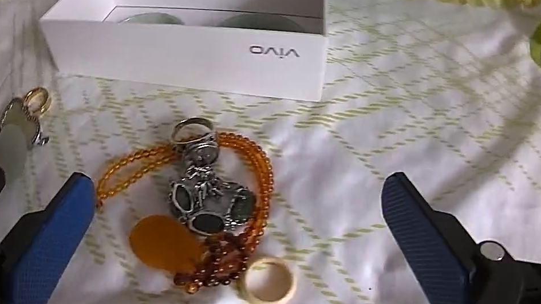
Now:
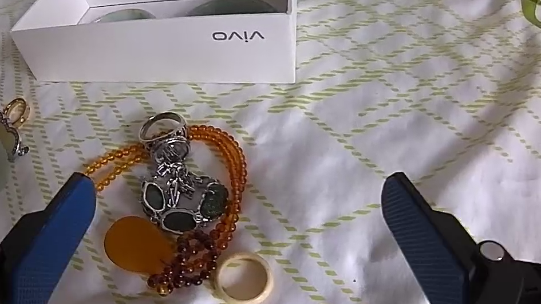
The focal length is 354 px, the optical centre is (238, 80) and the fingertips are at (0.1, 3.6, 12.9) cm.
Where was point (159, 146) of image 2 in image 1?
[191, 149]
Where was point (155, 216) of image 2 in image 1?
[183, 216]
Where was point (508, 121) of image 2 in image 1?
[512, 153]
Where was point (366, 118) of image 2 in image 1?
[385, 141]
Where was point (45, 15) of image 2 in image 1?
[72, 8]
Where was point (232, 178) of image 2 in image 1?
[260, 186]
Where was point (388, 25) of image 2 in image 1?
[407, 55]
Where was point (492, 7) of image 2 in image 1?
[503, 47]
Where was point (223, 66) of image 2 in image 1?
[252, 78]
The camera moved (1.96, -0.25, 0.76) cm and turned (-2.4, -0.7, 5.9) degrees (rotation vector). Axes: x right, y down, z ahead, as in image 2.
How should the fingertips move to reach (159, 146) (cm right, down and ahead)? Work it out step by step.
Match in image 1: (191, 149)
Lens distortion: small
With the camera's turn undone = (191, 149) rotated by (2.4, 0.7, -5.9) degrees = (202, 138)
Parallax in x = 202 - 159 = 43 px
Pixels from centre = 202 - 238 = -36 px
Depth = (focal length × move right - pixels from centre × move ahead) / parallax = (354 × 1.96 - (-36) × 0.76) / 43 = (693.84 - (-27.36)) / 43 = 721.2 / 43 = 16.8 cm
Right of the camera ≈ -3.9 cm
Down from the camera ≈ 3.2 cm
From the fingertips = (right, down, depth) - fingertips = (-3.9, 3.2, 16.8) - (0.1, 3.6, 12.9) = (-4.0, -0.4, 3.9) cm
Between the fingers? no
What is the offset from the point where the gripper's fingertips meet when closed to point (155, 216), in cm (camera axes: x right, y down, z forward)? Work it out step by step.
Match in image 1: (183, 216)
Lens distortion: too large to triangulate
Depth ≈ 13.9 cm
Right of the camera ≈ -3.5 cm
Down from the camera ≈ 5.8 cm
From the fingertips = (right, down, depth) - fingertips = (-3.5, 5.8, 13.9) - (0.1, 3.6, 12.9) = (-3.6, 2.2, 1.0) cm
Between the fingers? no
